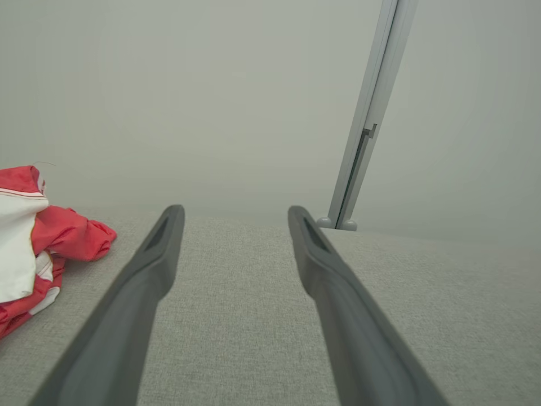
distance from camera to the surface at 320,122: 652mm
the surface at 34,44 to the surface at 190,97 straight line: 364mm
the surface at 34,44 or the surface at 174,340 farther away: The surface at 34,44
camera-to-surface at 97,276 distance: 277mm
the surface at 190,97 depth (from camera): 610mm
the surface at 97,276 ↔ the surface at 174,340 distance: 120mm
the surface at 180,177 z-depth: 691mm
